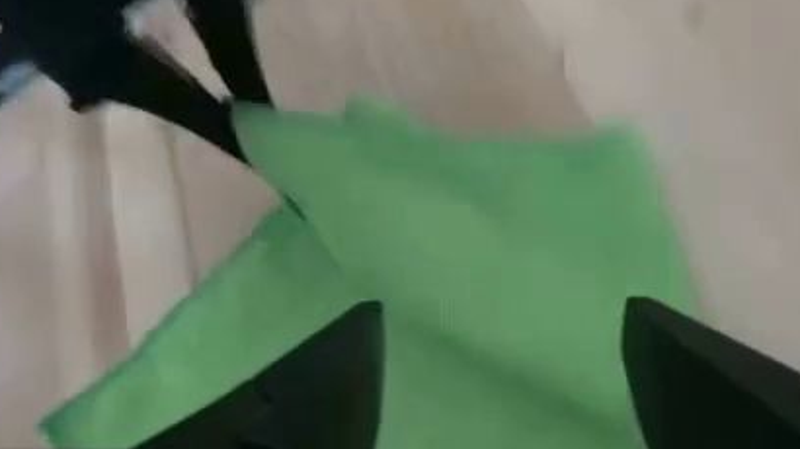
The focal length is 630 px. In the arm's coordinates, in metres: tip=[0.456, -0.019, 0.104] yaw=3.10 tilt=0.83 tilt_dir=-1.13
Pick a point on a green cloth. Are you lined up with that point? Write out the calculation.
Green cloth: at (502, 235)
Going straight down, the gripper lands at: (627, 381)
Error right in the picture: about -0.038 m
Error up in the picture: about 0.052 m
Picture right, in the arm's axes = (cos(yaw), sin(yaw)) = (cos(3.10), sin(3.10)) = (-0.999, 0.042)
Picture up, in the arm's axes = (-sin(yaw), cos(yaw)) = (-0.042, -0.999)
Move = error right * picture right + error up * picture up = -0.038 * (-0.999, 0.042) + 0.052 * (-0.042, -0.999) = (0.036, -0.054) m
Target = tip + move = (0.456, -0.019) + (0.036, -0.054) = (0.492, -0.073) m
Distance to move = sqrt(0.036^2 + (-0.054)^2) = 0.065 m
Lined up (within 0.02 m)? 0.065 >= 0.02, so no
